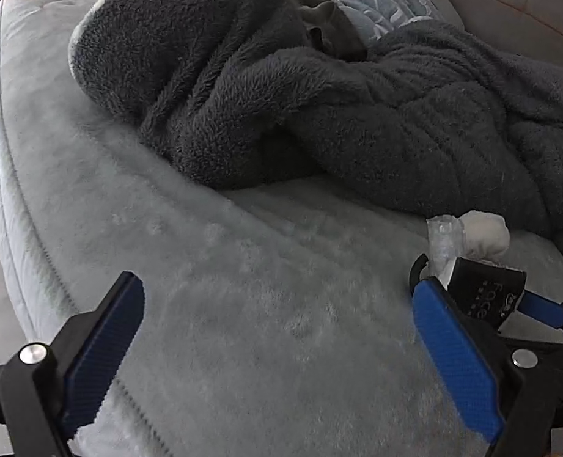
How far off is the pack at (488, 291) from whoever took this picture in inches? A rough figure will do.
9

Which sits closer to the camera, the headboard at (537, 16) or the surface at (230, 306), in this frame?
surface at (230, 306)

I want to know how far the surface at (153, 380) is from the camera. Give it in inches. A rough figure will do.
7

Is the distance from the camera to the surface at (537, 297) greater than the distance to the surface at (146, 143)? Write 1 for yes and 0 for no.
0

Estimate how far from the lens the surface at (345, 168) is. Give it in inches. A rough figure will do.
12

